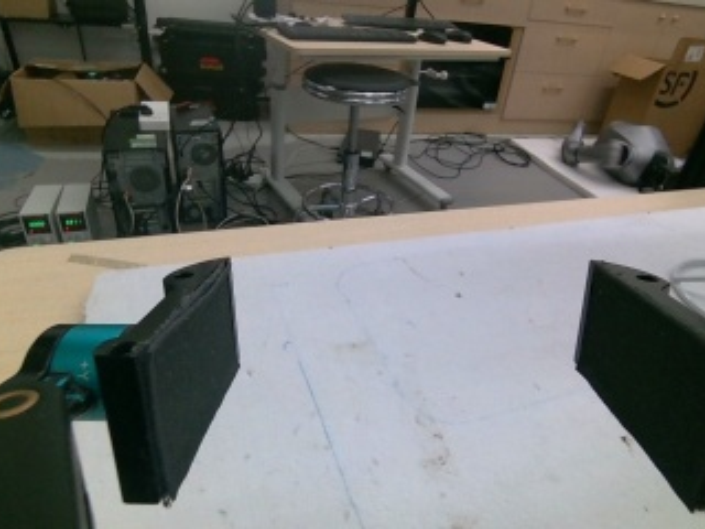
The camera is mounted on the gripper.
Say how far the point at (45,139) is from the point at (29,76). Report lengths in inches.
13.0 inches.
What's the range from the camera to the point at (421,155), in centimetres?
274.7 centimetres.
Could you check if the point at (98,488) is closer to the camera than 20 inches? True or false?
True.
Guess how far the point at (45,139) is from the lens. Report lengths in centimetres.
242.6 centimetres.
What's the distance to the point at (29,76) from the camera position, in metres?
2.424 metres.
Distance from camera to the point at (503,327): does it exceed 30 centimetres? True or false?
True.
